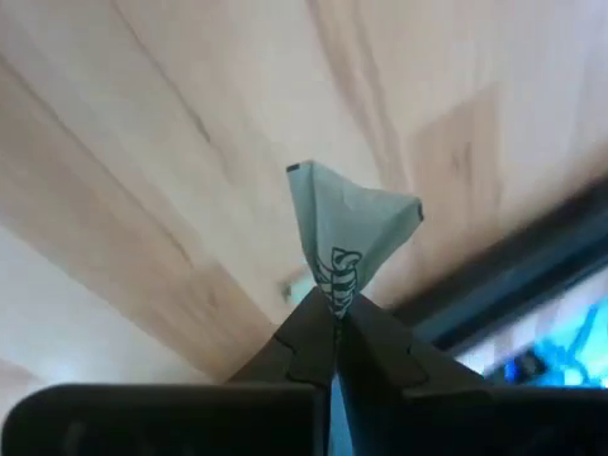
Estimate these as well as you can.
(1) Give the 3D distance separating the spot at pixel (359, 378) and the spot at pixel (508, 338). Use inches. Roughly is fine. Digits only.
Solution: 13
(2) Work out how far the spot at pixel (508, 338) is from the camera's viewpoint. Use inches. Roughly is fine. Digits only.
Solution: 14
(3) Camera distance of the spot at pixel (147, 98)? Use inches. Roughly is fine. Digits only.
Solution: 5
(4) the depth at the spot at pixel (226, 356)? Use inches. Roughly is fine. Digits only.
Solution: 8
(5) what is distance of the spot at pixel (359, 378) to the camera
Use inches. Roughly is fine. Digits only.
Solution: 3
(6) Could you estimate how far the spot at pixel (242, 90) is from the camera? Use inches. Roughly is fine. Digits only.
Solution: 5
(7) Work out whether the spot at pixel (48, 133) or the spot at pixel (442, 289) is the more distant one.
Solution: spot at pixel (442, 289)
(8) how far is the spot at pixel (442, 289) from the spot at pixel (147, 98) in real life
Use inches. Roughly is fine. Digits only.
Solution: 7
